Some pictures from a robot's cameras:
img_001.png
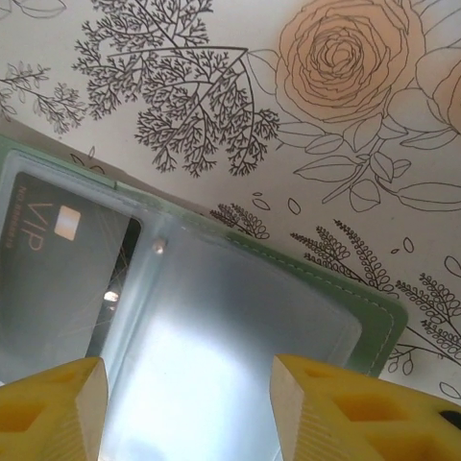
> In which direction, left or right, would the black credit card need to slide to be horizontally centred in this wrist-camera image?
right
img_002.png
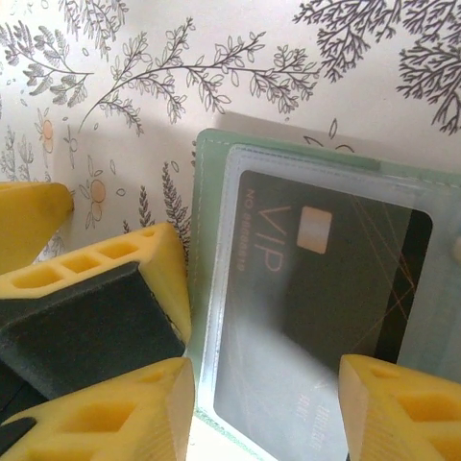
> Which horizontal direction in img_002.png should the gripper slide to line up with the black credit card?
right
